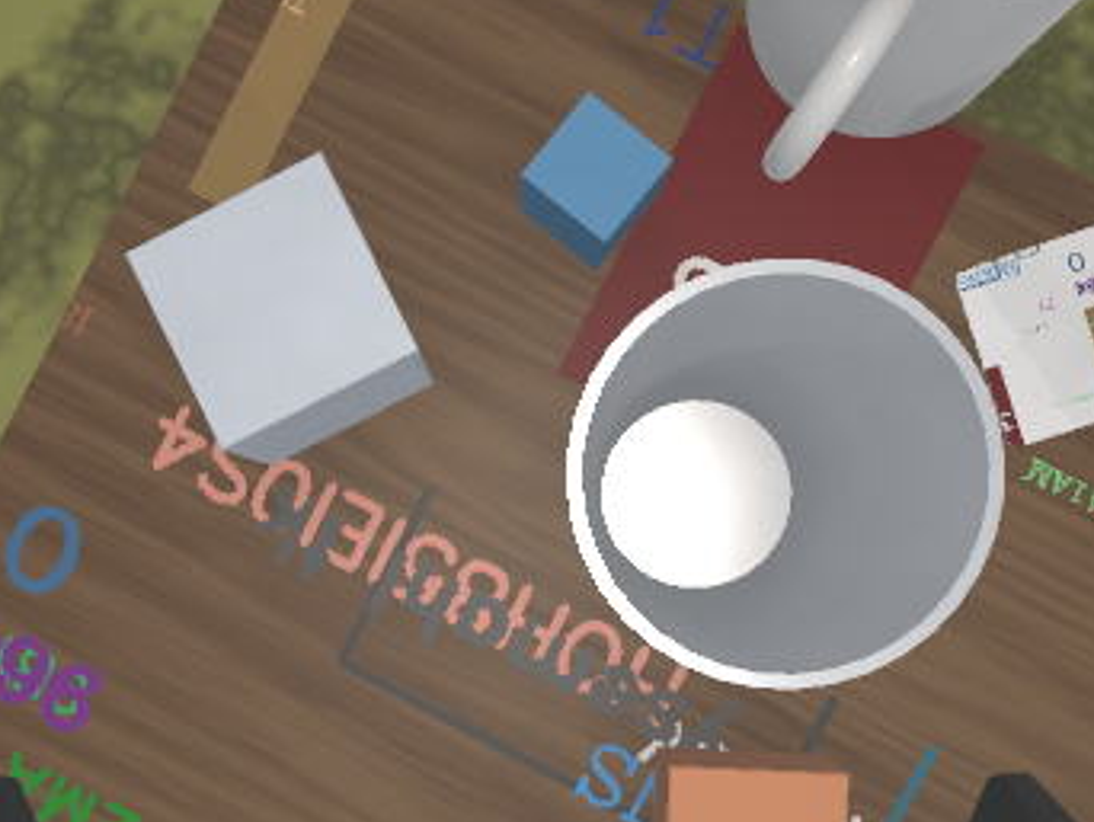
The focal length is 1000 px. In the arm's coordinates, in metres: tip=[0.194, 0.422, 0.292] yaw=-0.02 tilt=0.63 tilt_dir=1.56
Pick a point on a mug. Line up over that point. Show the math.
Mug: pixel (932, 11)
Spot straight below the gripper: (500, 628)
Offset right in the image ≈ 0.100 m
Offset up in the image ≈ 0.145 m
Image right, in the arm's axes = (cos(yaw), sin(yaw)) = (cos(-0.02), sin(-0.02)) = (1.000, -0.020)
Image up, in the arm's axes = (-sin(yaw), cos(yaw)) = (0.020, 1.000)
Move = offset right × image right + offset up × image up = 0.100 × (1.000, -0.020) + 0.145 × (0.020, 1.000) = (0.103, 0.143) m
Target = tip + move = (0.194, 0.422) + (0.103, 0.143) = (0.297, 0.565) m
Distance to move = √(0.103² + 0.143²) = 0.176 m
Lined up already (within 0.02 m)? 0.176 ≥ 0.02, so no
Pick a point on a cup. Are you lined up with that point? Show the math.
Cup: pixel (785, 474)
Spot straight below the gripper: (500, 628)
Offset right in the image ≈ 0.083 m
Offset up in the image ≈ 0.045 m
Image right, in the arm's axes = (cos(yaw), sin(yaw)) = (cos(-0.02), sin(-0.02)) = (1.000, -0.020)
Image up, in the arm's axes = (-sin(yaw), cos(yaw)) = (0.020, 1.000)
Move = offset right × image right + offset up × image up = 0.083 × (1.000, -0.020) + 0.045 × (0.020, 1.000) = (0.084, 0.043) m
Target = tip + move = (0.194, 0.422) + (0.084, 0.043) = (0.278, 0.465) m
Distance to move = √(0.084² + 0.043²) = 0.094 m
Lined up (within 0.02 m)? 0.094 ≥ 0.02, so no
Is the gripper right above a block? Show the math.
Block: pixel (750, 804)
Spot straight below the gripper: (500, 628)
Offset right in the image ≈ 0.067 m
Offset up in the image ≈ -0.046 m
Image right, in the arm's axes = (cos(yaw), sin(yaw)) = (cos(-0.02), sin(-0.02)) = (1.000, -0.020)
Image up, in the arm's axes = (-sin(yaw), cos(yaw)) = (0.020, 1.000)
Move = offset right × image right + offset up × image up = 0.067 × (1.000, -0.020) + (-0.046) × (0.020, 1.000) = (0.066, -0.047) m
Target = tip + move = (0.194, 0.422) + (0.066, -0.047) = (0.260, 0.375) m
Distance to move = √(0.066² + (-0.047)²) = 0.081 m
Lined up (within 0.02 m)? 0.081 ≥ 0.02, so no
